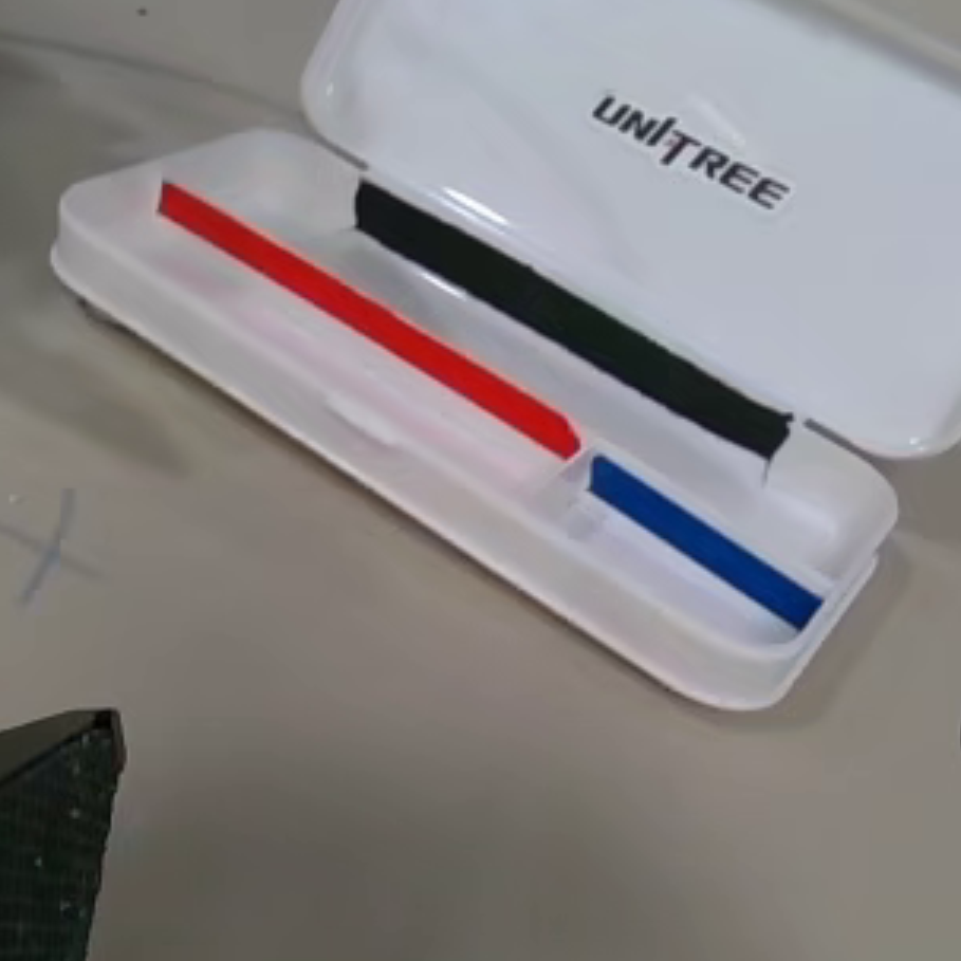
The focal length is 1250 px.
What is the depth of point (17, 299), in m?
0.28
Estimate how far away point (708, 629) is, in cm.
23.1
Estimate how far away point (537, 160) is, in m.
0.28
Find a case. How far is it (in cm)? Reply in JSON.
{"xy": [829, 210], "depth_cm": 25.2}
